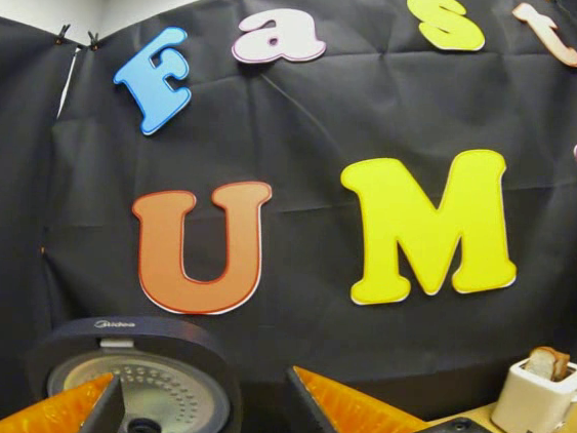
Has pixel (428, 257) got more than 90 cm of space between it and the camera?
No
What distance is there between pixel (387, 198) and pixel (348, 164)? Answer in cm. Round it. Number only.
10
How much distance lies between pixel (200, 194) and pixel (413, 378), point to point? Answer in cm. Round it. Number only.
62
Can you estimate how far pixel (399, 259) is from pixel (428, 257)? Answer in cm. Round it. Number only.
6
which of pixel (200, 194) and pixel (413, 378) does the camera see from farther away
pixel (200, 194)
From this vantage point, how far off is pixel (258, 336)? Answer in cm. Round it. Number only.
59
